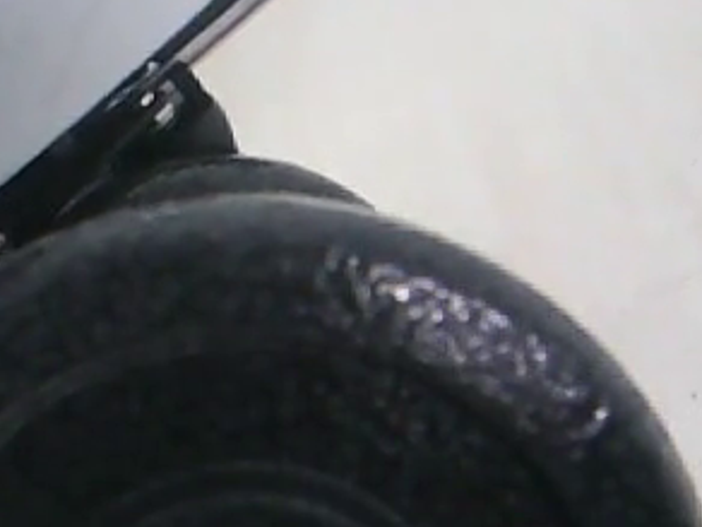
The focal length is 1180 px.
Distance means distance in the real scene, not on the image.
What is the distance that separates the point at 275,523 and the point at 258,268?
21mm

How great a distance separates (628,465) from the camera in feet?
0.315

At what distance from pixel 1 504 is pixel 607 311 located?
442 mm

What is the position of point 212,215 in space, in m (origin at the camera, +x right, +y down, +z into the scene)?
(-0.011, -0.004, 0.094)

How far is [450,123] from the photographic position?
62.0cm

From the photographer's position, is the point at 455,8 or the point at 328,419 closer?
the point at 328,419

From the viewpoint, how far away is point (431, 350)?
0.092 meters

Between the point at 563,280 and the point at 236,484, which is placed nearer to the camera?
the point at 236,484

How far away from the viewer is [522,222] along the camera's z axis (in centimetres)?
55.9

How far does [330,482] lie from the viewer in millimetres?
94

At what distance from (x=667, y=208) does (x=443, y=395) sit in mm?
478

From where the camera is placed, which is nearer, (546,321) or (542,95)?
(546,321)

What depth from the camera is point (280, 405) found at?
9.3 centimetres

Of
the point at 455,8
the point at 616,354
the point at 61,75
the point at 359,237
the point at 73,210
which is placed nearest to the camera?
the point at 359,237

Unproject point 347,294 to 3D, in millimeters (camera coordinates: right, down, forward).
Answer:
(0, 2, 91)

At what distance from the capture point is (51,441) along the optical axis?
0.298 feet

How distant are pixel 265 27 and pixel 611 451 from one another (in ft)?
2.108

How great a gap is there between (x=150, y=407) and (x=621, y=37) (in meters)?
0.592

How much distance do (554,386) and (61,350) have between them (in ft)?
0.127

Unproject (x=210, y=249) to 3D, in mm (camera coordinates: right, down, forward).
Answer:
(-11, -1, 91)

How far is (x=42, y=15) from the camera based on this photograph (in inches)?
4.64

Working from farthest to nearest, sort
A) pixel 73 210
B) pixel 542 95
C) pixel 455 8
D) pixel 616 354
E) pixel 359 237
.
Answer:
pixel 455 8
pixel 542 95
pixel 616 354
pixel 73 210
pixel 359 237

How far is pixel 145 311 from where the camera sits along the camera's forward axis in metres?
0.090
